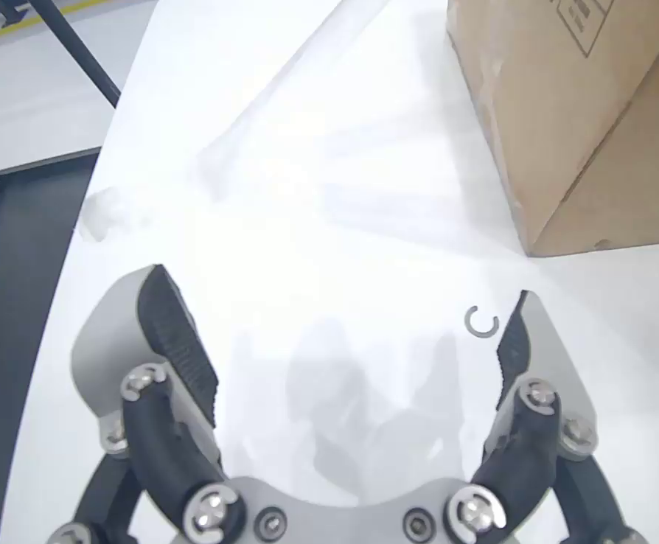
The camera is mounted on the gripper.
How far does the spot at pixel (x=79, y=438) lie from the point of view of this shot? Report lengths in cm. -> 19.9 cm
The spot at pixel (x=446, y=90) is how far from the camera? Report lengths in cm. -> 27.1 cm
Which has the lower depth value, the spot at pixel (x=626, y=270) or the spot at pixel (x=229, y=208)? -> the spot at pixel (x=626, y=270)
Is the camera more than 10 cm away from the clip at (x=483, y=321)? Yes or no? -> yes
Range to the spot at pixel (x=321, y=1)? Report lengths in cm. -> 35.7 cm
Looking at this photo, what's the depth of the spot at pixel (x=328, y=192)? Report lengths in cm. -> 24.7 cm
